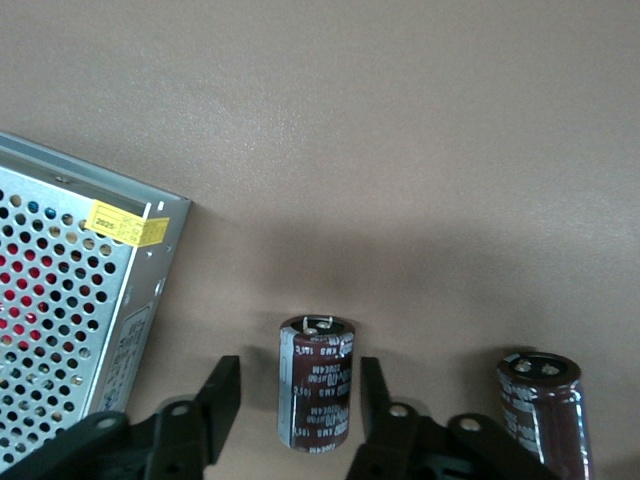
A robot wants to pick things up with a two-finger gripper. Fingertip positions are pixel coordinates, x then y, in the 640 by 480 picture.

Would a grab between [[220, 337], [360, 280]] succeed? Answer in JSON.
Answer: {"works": false, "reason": "slips"}

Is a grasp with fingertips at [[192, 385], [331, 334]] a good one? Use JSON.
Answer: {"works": false, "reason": "finger_hits_object"}

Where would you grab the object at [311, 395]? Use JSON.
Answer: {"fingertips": [[257, 368], [375, 375]]}

